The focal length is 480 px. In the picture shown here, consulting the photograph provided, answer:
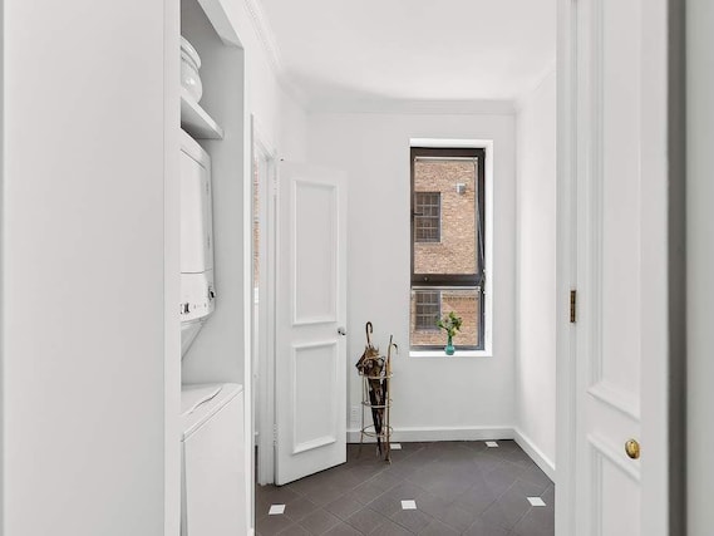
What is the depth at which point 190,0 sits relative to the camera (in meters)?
1.96

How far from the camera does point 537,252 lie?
3295 mm

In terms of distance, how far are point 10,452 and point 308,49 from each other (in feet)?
9.06

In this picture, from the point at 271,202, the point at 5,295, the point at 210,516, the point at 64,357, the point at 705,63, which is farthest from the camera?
the point at 271,202

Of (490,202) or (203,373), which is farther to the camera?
(490,202)

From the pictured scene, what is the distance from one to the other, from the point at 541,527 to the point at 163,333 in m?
2.26

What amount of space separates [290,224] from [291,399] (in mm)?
1116

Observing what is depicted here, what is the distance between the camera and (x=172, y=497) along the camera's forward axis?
3.75 ft

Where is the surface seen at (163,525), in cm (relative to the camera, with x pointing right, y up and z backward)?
(-43, -58, -108)

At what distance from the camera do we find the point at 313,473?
3133 millimetres

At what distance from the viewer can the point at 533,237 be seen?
337cm

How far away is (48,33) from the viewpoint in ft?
2.26

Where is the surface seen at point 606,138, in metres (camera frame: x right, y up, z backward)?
(0.62, 0.32, -1.17)

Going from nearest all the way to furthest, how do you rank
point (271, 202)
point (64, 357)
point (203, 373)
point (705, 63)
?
point (705, 63) → point (64, 357) → point (203, 373) → point (271, 202)

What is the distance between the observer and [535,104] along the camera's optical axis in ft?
11.0

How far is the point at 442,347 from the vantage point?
13.1 feet

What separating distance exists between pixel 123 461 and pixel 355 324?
2850mm

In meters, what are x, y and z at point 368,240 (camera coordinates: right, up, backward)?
(0.09, 0.22, -3.75)

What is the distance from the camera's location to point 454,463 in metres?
3.27

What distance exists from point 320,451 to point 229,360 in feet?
4.78

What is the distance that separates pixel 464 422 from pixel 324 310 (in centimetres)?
153

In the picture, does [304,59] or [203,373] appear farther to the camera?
[304,59]

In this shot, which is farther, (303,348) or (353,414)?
(353,414)
